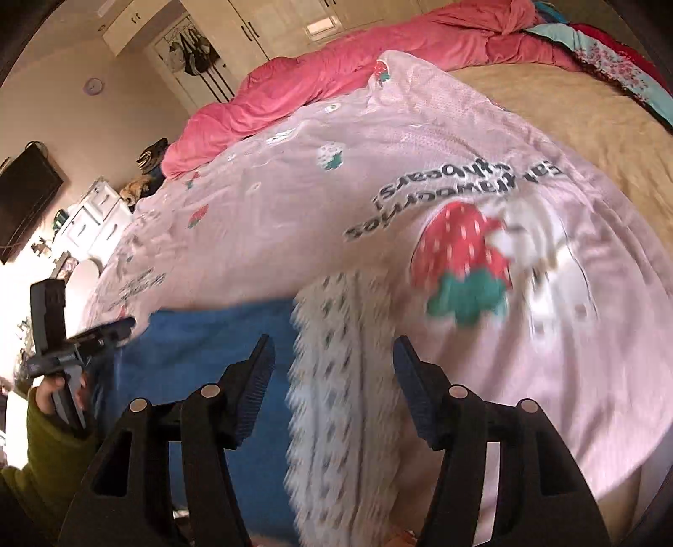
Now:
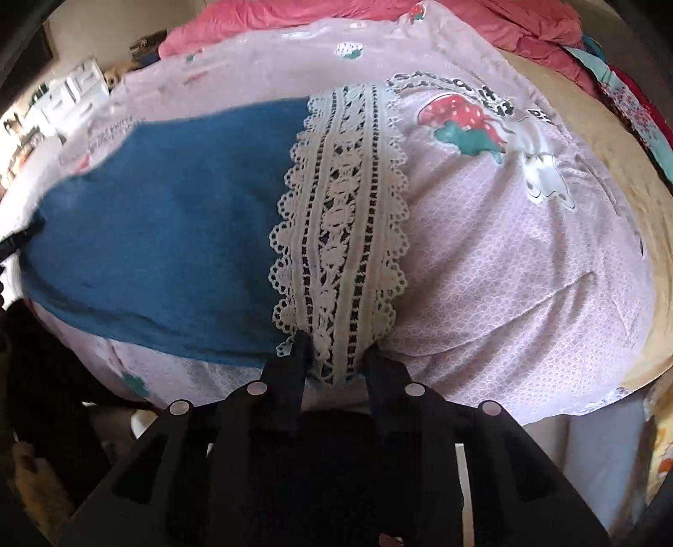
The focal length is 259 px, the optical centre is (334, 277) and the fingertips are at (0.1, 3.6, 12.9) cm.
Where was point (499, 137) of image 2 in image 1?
[503, 258]
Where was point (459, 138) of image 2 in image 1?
[456, 297]
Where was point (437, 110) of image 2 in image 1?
[430, 246]
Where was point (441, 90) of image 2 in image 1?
[431, 202]
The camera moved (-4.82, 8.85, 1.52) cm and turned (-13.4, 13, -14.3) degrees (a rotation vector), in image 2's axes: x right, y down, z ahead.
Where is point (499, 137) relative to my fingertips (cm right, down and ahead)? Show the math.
Same point in image 1: (503, 258)
Lens distortion: too large to triangulate
Depth by eye ~ 15.3 cm
Right of the camera ~ 13.2 cm
Down from the camera ~ -11.3 cm
From the fingertips = (right, down, depth) - fingertips = (13.2, -11.3, 15.3) - (0.1, 3.6, 12.9) = (13.1, -14.9, 2.4) cm
If I closed now, would that point be between the fingertips? no
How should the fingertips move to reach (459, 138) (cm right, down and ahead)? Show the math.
Same point in image 1: (456, 297)
Lens distortion: too large to triangulate
Depth by eye ~ 14.6 cm
Right of the camera ~ 8.7 cm
Down from the camera ~ -9.8 cm
From the fingertips = (right, down, depth) - fingertips = (8.7, -9.8, 14.6) - (0.1, 3.6, 12.9) = (8.6, -13.4, 1.7) cm
If I closed now, would that point be between the fingertips? no
